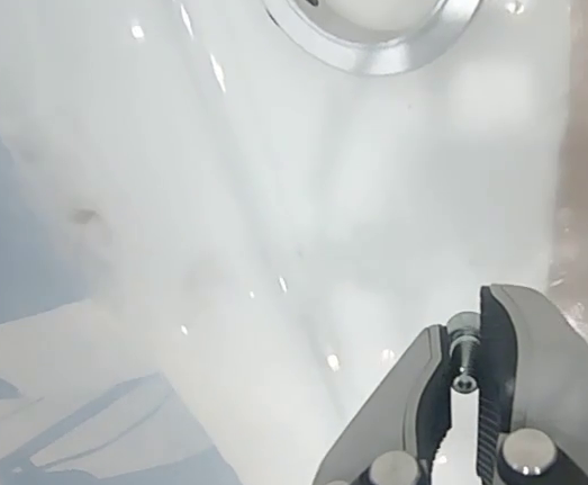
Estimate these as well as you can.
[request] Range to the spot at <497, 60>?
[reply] Around 4.7 inches.
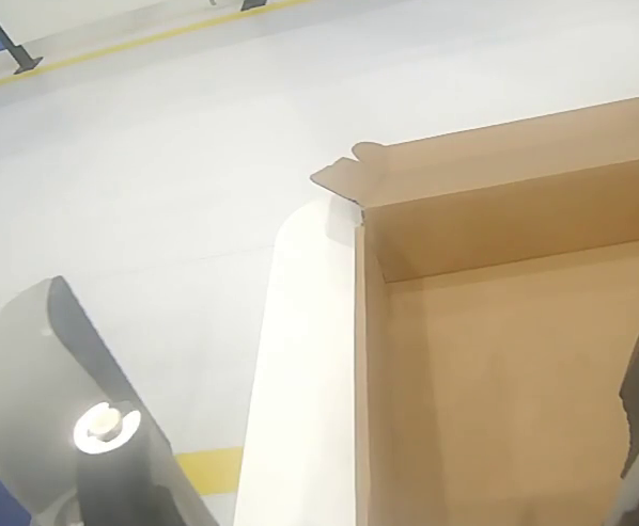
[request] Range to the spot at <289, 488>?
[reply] Around 12.8 inches.
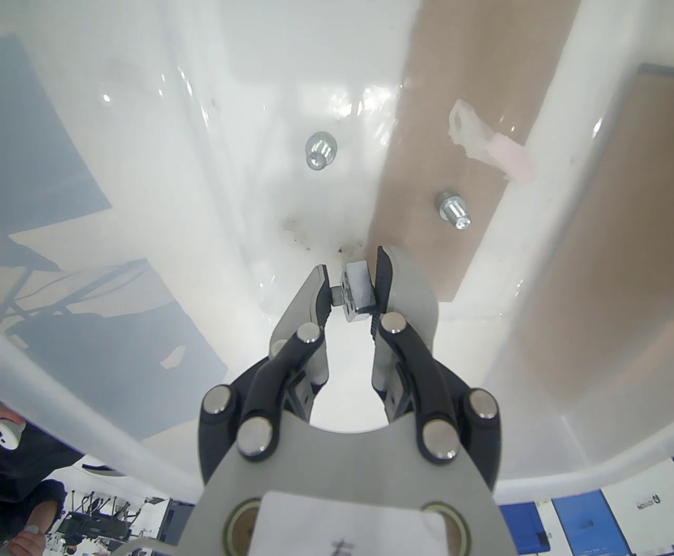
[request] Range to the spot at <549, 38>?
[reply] Around 3.3 inches.
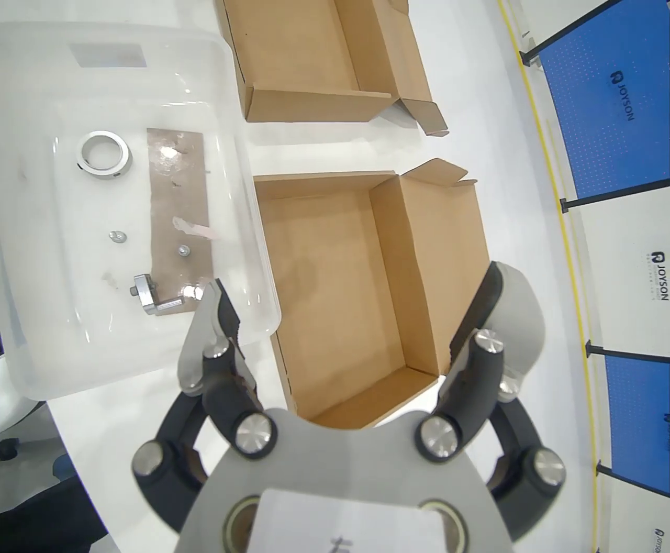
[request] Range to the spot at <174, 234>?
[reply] Around 11.0 inches.
